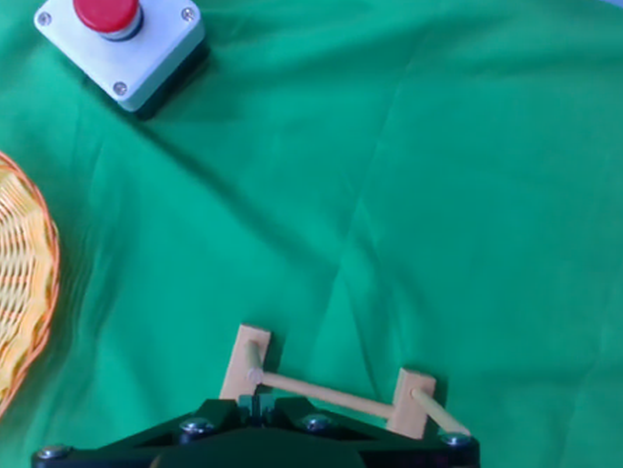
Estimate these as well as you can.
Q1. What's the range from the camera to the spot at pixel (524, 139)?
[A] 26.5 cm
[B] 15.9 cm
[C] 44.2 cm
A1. [C]

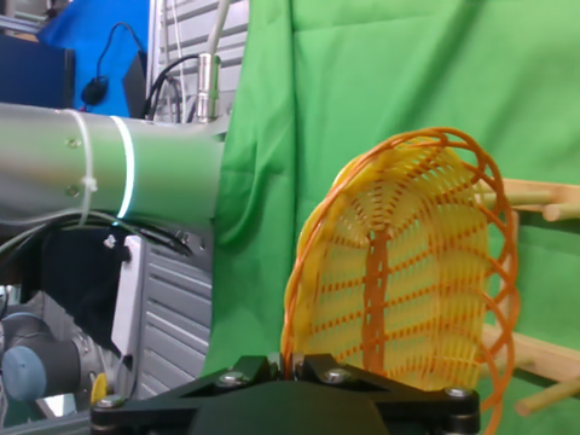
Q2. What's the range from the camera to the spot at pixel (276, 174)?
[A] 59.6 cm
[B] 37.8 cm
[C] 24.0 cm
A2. [A]

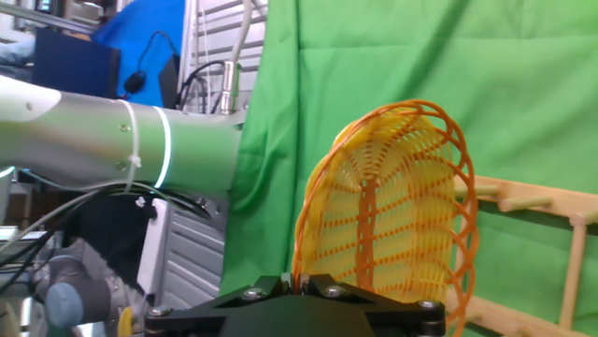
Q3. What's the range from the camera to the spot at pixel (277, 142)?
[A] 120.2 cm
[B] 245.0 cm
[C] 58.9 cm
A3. [C]

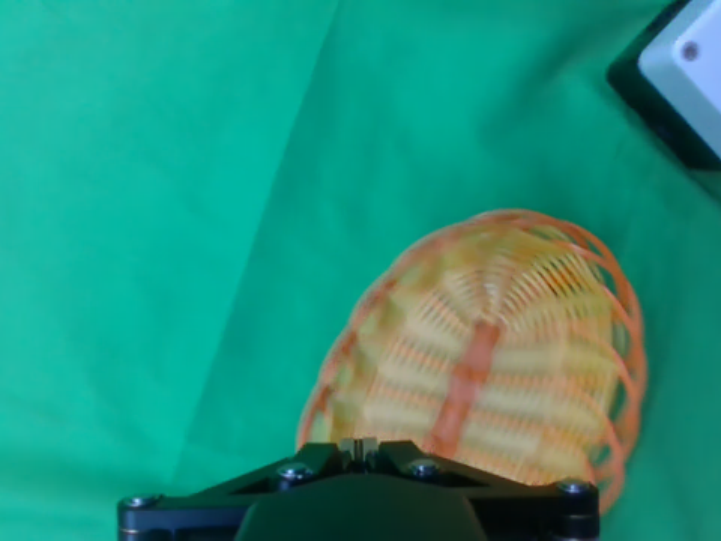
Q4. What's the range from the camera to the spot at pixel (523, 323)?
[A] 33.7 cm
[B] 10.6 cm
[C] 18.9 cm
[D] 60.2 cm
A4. [A]

